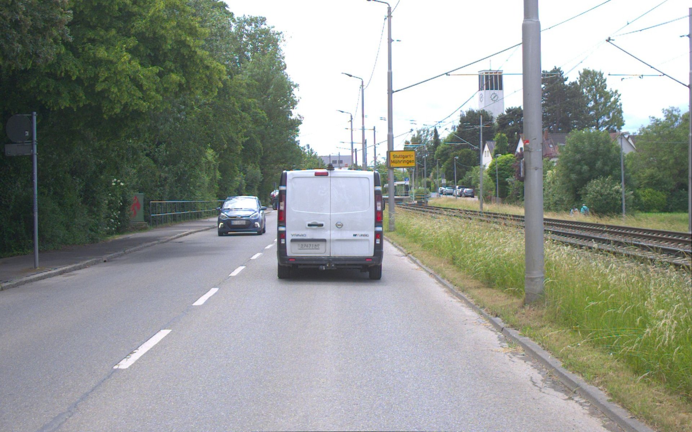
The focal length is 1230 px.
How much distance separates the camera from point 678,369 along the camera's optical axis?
9.40 metres

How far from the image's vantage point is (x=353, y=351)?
40.0 ft

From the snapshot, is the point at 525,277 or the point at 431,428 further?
the point at 525,277

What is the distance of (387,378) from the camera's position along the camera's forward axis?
10.4m

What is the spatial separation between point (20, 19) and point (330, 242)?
6.92 m

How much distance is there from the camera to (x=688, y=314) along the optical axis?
383 inches

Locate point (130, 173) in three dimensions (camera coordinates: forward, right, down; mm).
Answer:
(52217, -9023, -1597)

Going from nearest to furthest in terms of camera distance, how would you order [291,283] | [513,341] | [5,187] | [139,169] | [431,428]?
[431,428], [513,341], [291,283], [5,187], [139,169]

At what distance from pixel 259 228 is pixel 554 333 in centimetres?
3439

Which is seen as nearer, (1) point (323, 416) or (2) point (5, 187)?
(1) point (323, 416)

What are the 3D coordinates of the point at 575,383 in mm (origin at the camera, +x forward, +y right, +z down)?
(10091, 1896, 1399)

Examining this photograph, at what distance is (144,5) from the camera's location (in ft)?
109

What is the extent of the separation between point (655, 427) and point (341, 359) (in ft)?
13.6

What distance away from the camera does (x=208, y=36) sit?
3430 centimetres

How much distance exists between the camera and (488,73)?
152ft

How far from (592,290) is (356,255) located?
26.0 feet

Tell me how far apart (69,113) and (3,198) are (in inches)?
146

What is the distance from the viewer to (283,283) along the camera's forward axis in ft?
69.1

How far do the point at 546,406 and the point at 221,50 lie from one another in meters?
30.9

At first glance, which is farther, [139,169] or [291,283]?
[139,169]

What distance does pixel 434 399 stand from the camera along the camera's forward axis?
30.8 ft

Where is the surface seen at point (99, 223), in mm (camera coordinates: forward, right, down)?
(39898, -7879, 392)

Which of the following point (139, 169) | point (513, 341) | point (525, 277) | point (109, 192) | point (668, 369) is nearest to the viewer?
point (668, 369)
